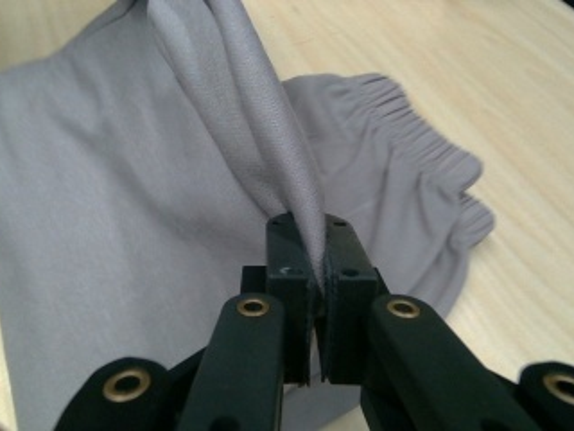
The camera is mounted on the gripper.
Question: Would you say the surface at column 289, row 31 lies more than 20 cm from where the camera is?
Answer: Yes.

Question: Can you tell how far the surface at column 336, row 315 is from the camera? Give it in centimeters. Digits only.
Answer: 8

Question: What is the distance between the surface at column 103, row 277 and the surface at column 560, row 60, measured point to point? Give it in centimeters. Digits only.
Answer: 40

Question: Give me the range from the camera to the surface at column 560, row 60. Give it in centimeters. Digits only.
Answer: 35

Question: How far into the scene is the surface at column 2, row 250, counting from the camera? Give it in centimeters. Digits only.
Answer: 20

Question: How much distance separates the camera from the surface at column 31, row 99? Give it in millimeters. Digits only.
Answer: 257

